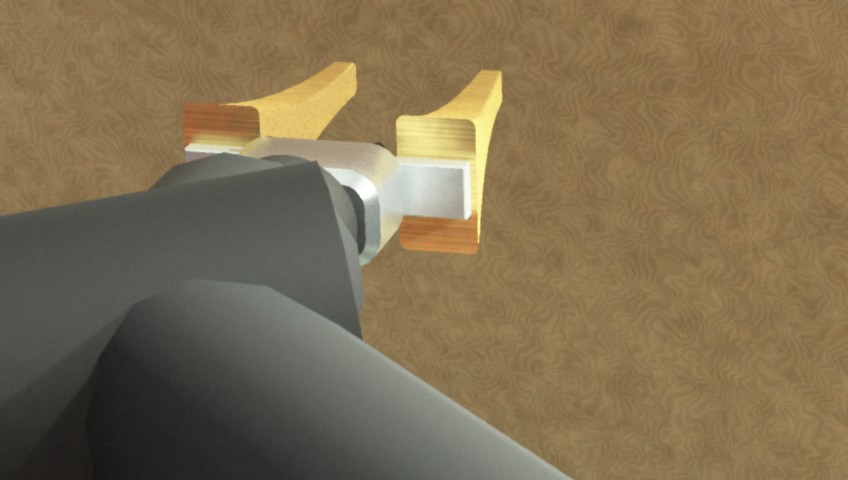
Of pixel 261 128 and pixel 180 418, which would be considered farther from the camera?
pixel 261 128

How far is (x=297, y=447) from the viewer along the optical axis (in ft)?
2.38

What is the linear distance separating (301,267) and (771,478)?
0.51 metres

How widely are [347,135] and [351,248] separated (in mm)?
357

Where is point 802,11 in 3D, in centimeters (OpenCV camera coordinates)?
(12.6, -7.6, 109.2)

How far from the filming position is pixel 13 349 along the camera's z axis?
797 mm

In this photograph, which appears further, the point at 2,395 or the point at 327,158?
the point at 327,158

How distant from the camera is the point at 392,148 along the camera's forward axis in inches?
48.73

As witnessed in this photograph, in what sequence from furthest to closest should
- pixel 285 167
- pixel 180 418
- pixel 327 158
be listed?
1. pixel 327 158
2. pixel 285 167
3. pixel 180 418

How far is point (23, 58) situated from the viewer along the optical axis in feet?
4.26

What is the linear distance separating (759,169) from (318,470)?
0.47m

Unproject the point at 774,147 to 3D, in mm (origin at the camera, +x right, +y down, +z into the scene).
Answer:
(123, -32, 1145)

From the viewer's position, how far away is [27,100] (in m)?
1.32

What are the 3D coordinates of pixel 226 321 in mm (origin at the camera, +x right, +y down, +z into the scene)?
(-47, 19, 781)

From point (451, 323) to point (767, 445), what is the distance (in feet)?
0.44

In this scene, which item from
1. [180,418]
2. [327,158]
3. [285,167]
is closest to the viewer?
[180,418]

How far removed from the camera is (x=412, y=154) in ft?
3.19

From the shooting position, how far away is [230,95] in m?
1.26

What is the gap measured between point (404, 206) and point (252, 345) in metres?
0.21

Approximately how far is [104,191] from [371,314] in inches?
4.80

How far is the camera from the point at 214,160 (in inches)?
35.01

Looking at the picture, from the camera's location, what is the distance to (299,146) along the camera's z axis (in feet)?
3.16
